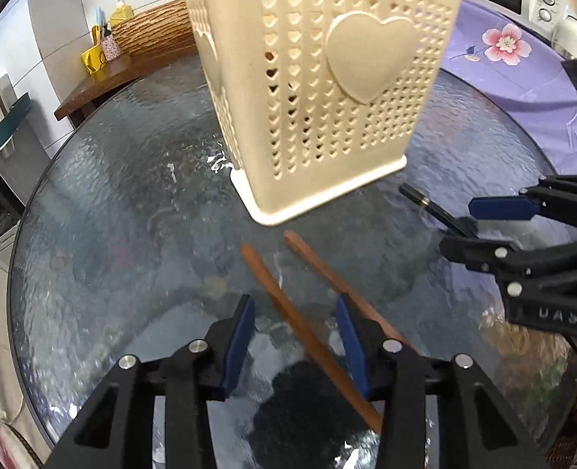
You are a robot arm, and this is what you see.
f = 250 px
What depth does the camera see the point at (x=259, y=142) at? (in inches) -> 4.1 inches
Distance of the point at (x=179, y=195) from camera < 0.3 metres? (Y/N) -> Y
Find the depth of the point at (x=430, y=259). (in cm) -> 14.0 centimetres
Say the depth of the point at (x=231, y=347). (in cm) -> 8.1 centimetres
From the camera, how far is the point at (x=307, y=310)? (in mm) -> 128 millimetres
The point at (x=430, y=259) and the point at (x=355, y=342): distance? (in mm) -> 94 millimetres
